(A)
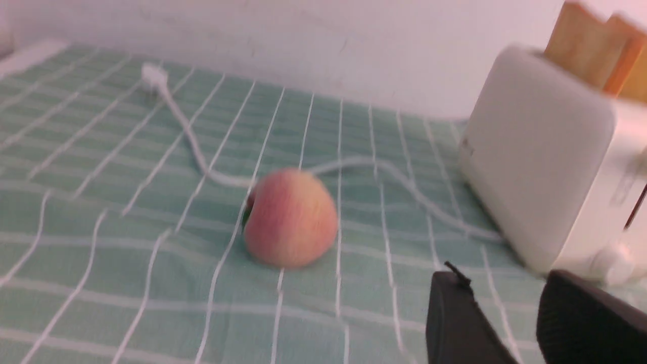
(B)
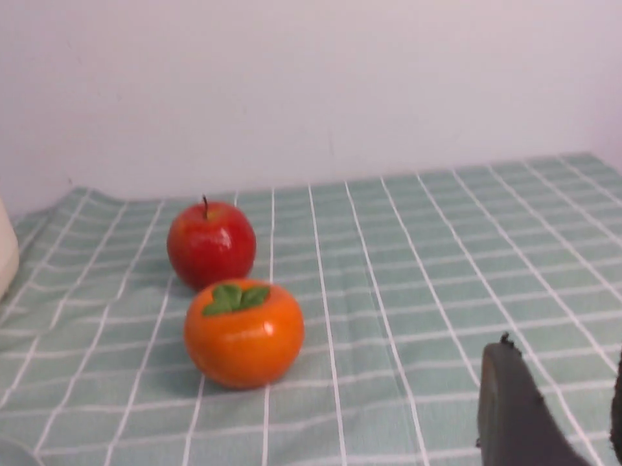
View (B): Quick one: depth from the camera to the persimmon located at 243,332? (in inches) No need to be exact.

15 inches.

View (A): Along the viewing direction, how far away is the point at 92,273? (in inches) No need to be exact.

12 inches.

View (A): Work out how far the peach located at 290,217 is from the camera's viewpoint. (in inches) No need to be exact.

13 inches.

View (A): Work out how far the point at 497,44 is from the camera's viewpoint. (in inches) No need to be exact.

27 inches.

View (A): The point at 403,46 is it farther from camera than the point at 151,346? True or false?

True.

